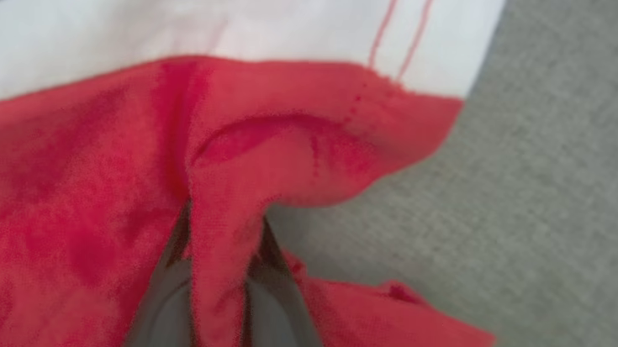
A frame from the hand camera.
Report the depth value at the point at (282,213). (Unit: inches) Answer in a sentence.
It's roughly 4.1 in from the lens.
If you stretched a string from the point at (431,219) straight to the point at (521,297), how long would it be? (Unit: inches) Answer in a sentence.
That's roughly 1.1 in.
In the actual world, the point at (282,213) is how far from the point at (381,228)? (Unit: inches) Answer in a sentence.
My estimate is 1.0 in.
